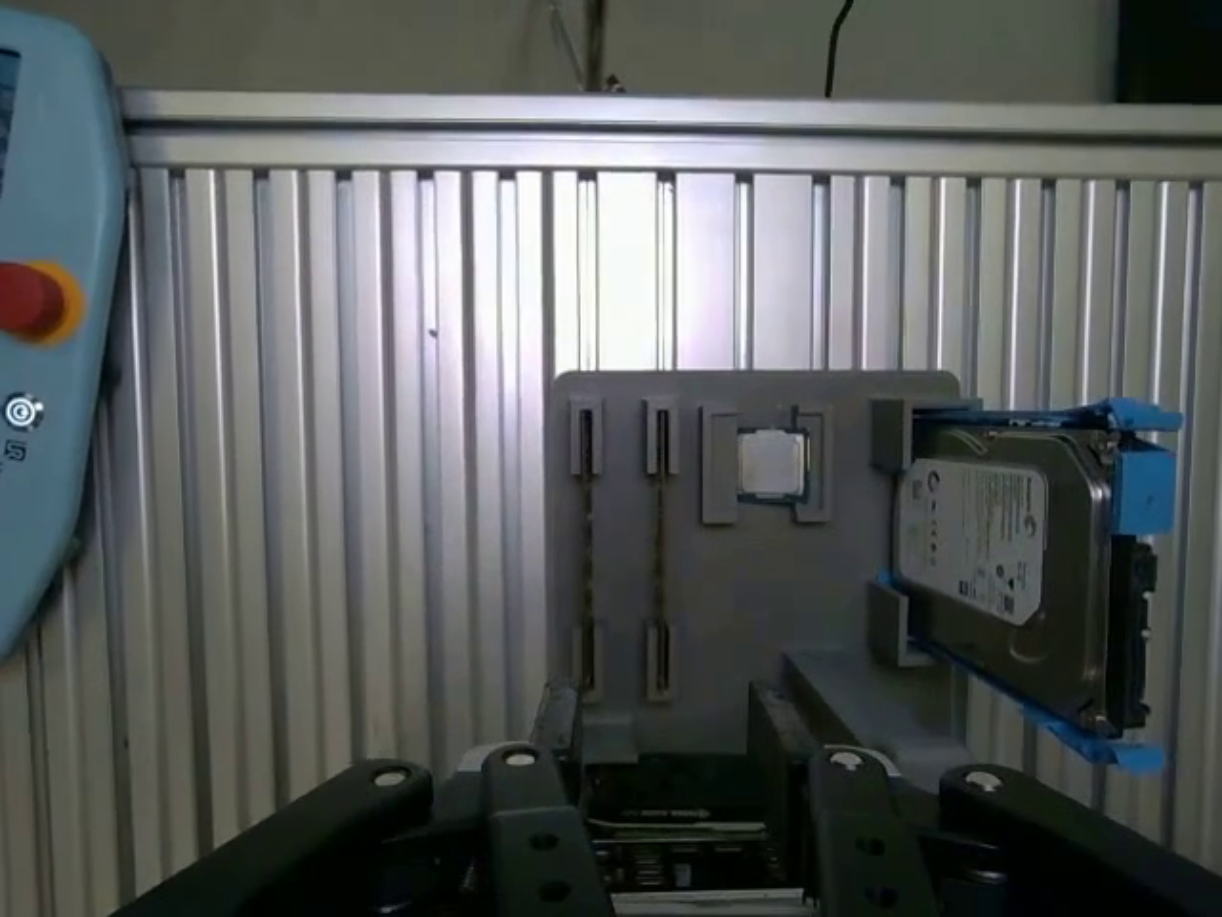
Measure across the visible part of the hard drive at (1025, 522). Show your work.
True size ≈ 10.0 cm
Edge pixels: (1018, 696), (1030, 427)
Apparent size = √((1030 − 1018)² + (696 − 427)²) = 269 px
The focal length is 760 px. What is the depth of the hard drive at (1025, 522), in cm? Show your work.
Distance = focal length × true size ÷ apparent size = 760 × 10.0 ÷ 269 = 28.3 cm
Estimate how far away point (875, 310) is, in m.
0.384
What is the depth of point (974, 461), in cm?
30.6
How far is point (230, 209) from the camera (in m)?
0.364
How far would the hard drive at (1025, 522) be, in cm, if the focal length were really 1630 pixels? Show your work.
Distance = focal length × true size ÷ apparent size = 1630 × 10.0 ÷ 269 = 60.6 cm
